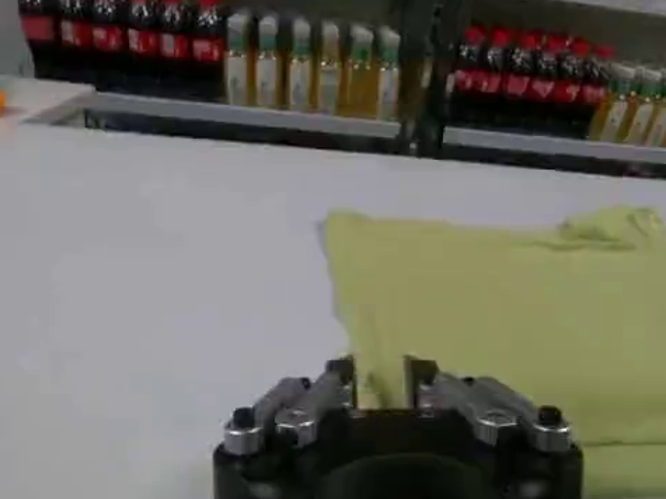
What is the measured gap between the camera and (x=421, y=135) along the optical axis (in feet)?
3.592

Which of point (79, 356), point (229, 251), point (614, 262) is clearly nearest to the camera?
point (79, 356)

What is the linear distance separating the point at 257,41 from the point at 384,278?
910 millimetres

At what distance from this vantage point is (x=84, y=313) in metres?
0.305

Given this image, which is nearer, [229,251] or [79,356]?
[79,356]

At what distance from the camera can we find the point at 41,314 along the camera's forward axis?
0.300 meters

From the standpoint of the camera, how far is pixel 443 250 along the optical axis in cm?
43.8

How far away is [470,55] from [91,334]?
1.106 meters

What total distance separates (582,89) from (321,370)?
3.968ft

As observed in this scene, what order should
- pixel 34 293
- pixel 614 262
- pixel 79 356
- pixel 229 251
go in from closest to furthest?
pixel 79 356 < pixel 34 293 < pixel 229 251 < pixel 614 262

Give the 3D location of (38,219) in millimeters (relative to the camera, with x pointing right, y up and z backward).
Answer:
(-254, 26, -409)

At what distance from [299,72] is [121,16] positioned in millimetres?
402

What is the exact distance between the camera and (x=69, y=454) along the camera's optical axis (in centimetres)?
21.7

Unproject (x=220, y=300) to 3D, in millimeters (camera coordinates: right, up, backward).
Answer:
(-79, -36, -332)

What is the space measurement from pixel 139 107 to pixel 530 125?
98.8 centimetres

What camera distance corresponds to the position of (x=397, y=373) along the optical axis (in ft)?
0.920

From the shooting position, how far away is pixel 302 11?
130.9 cm

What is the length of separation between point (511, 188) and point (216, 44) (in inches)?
30.93

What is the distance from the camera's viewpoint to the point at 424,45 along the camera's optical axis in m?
1.025

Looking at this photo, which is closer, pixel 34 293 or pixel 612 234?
pixel 34 293

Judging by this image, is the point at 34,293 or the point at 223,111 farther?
the point at 223,111

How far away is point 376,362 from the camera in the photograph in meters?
0.289

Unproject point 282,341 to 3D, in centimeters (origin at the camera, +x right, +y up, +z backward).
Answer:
(-3.2, -5.9, -30.0)
